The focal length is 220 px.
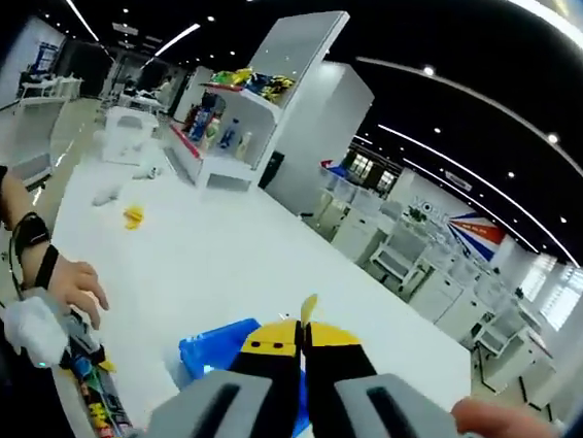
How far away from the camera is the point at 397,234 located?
7.068 ft

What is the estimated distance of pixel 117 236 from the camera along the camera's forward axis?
18.59 inches

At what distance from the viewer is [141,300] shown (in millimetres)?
368

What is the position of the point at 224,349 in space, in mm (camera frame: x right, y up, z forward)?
(-140, -264, 367)

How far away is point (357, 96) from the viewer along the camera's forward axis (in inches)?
118.50

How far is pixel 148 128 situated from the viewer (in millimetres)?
832

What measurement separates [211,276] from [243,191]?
808 millimetres

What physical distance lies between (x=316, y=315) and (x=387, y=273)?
6.275 feet

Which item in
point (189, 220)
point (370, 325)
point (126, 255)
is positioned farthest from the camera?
point (189, 220)

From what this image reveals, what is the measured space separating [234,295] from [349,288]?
484 millimetres

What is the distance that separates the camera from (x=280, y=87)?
106.8 cm

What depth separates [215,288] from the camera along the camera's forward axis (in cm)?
52.4

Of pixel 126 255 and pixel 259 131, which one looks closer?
pixel 126 255

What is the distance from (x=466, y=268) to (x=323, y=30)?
244.2 cm

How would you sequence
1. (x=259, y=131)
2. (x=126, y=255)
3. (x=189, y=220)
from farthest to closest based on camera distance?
(x=259, y=131)
(x=189, y=220)
(x=126, y=255)

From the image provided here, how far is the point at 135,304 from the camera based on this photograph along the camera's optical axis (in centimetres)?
34.8

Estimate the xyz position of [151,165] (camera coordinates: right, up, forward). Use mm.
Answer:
(-750, 280, 964)

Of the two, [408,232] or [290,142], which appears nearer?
[408,232]

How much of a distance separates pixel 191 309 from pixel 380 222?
2.537m

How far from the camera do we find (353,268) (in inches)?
39.75

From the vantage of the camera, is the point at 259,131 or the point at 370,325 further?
the point at 259,131

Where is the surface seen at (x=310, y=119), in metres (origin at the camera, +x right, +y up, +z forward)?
(0.253, 1.388, 2.789)

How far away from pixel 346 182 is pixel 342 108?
1.259 m
